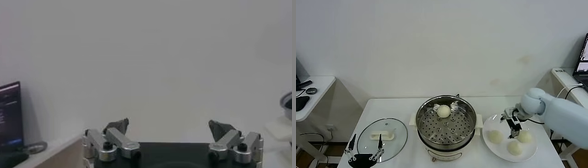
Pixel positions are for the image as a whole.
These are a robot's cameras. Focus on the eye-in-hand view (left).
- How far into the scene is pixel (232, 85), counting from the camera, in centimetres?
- 63.9cm.
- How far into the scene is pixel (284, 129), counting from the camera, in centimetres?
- 30.1cm.
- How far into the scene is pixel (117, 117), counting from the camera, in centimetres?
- 74.9cm.
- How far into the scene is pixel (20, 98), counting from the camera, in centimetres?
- 81.7cm.
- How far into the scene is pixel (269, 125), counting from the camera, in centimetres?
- 33.5cm.
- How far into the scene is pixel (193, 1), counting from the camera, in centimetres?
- 64.4cm.
